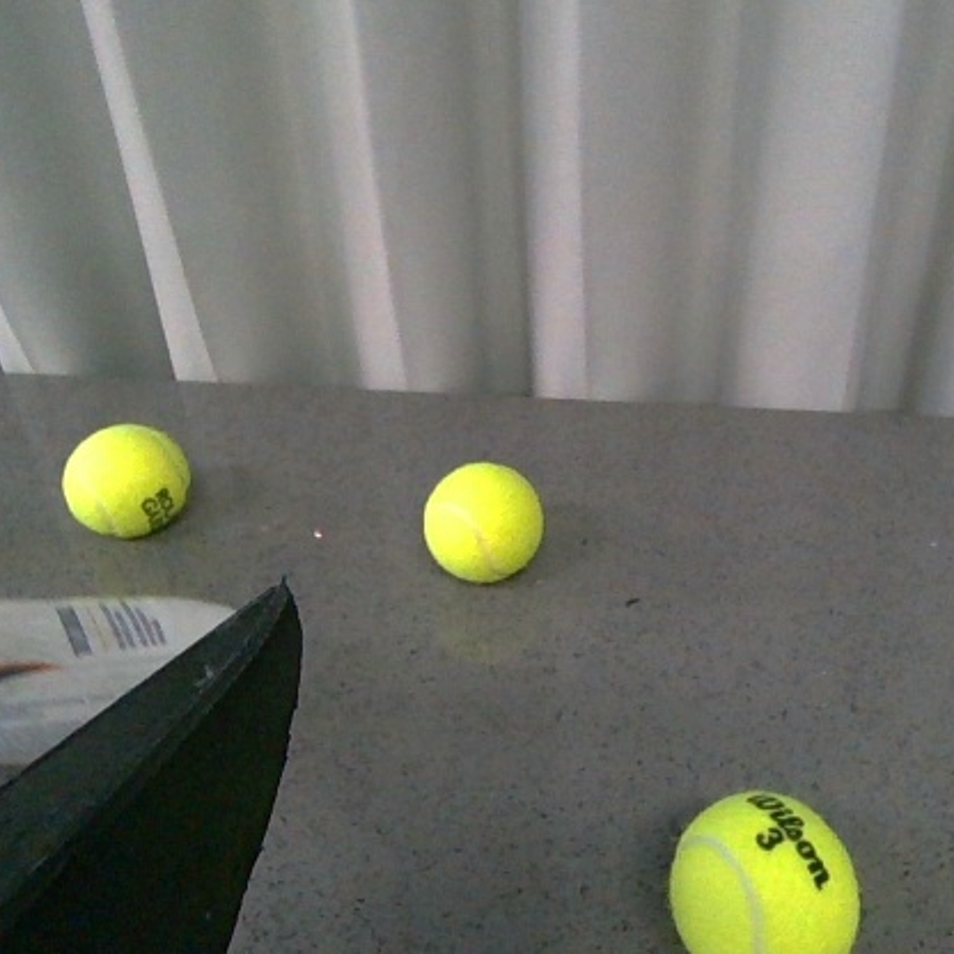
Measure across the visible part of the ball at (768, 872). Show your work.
Actual size ~ 6.3 cm
Opposite edges: (673, 872), (854, 872)
Size in the image = 854 - 673 = 181 px
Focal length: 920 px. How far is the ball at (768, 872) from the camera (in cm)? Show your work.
Distance = focal length * actual size / size in the image = 920 * 6.3 / 181 = 32.0 cm
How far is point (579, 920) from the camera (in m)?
0.348
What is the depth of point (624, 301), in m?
0.681
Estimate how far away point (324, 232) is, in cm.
67.9
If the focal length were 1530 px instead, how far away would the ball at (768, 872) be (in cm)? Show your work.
Distance = focal length * actual size / size in the image = 1530 * 6.3 / 181 = 53.3 cm
